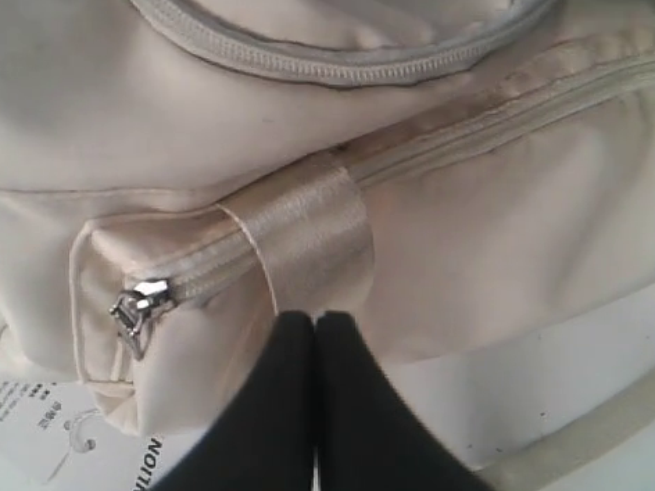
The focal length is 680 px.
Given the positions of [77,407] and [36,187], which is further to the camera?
[77,407]

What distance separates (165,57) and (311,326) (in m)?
0.072

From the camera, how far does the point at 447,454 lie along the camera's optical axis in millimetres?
77

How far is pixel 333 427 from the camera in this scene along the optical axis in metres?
0.084

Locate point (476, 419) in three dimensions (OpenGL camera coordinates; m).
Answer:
(0.066, -0.077, -0.317)

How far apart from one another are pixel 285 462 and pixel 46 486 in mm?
254

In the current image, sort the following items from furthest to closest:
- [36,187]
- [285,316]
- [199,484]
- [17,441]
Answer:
[17,441] → [36,187] → [285,316] → [199,484]

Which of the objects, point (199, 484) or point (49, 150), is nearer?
point (199, 484)

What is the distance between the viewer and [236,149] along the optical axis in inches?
5.81

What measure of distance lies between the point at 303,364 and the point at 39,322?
0.319 ft

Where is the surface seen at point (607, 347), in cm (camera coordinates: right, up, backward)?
(13.1, -4.7, -33.5)

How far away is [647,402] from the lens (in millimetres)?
328

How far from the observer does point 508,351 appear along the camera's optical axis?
0.328 meters

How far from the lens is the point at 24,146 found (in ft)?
0.485

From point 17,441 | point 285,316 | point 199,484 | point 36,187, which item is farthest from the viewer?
point 17,441

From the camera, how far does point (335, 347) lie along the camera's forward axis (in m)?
0.102

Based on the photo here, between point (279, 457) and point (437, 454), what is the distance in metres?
0.017

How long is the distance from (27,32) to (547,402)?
0.879ft

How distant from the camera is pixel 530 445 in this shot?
1.036 feet

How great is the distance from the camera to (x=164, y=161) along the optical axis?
145mm

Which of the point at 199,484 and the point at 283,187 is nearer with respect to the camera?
the point at 199,484

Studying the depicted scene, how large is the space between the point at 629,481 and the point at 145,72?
278 millimetres

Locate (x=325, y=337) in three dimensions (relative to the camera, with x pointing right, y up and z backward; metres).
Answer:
(0.000, -0.014, -0.106)
